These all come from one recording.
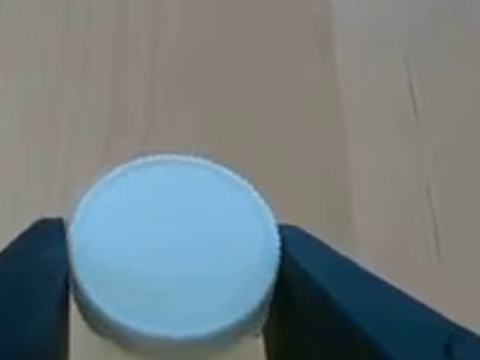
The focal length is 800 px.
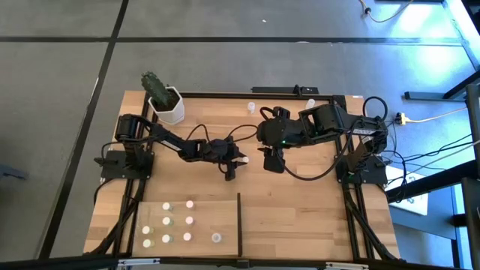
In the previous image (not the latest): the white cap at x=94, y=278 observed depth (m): 0.095
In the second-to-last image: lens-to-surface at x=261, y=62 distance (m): 0.204
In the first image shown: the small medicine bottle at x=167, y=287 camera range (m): 0.095
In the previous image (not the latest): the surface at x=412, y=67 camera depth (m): 0.212
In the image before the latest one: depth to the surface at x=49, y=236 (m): 0.095
